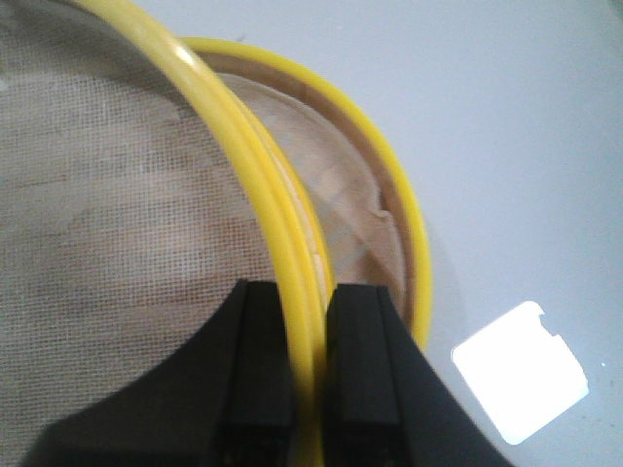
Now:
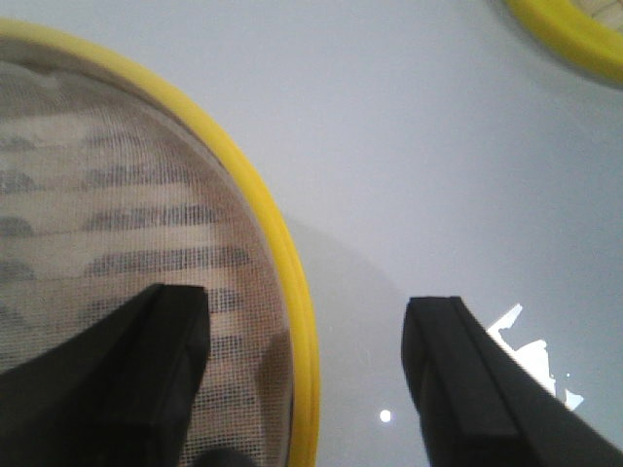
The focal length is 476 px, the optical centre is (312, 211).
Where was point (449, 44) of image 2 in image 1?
[566, 21]
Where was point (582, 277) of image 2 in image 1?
out of view
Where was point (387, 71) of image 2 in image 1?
[503, 43]
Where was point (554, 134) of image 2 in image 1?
out of view
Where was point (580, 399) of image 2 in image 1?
out of view
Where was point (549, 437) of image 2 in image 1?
on the gripper
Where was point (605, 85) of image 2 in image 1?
out of view
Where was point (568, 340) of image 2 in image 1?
out of view
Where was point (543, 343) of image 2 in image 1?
out of view
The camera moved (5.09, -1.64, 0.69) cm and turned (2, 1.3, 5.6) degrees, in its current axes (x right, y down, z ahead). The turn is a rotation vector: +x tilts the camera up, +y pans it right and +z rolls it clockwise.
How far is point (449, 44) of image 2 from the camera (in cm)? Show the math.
In image 1: (566, 21)
Lens distortion: small
With the camera's turn undone = (566, 21) rotated by (-2, -1.3, -5.6) degrees = (531, 19)
Shift in x = 531 - 449 = 82 px
Pixels from centre = 531 - 312 = 219 px
Depth = (focal length * move right - pixels from centre * move ahead) / shift = (476 * 5.09 - 219 * 0.69) / 82 = (2422.84 - 151.11) / 82 = 2271.73 / 82 = 27.7 cm
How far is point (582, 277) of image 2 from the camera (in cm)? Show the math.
In image 1: out of view, so can't triangulate
Estimated depth ~ 25.5 cm
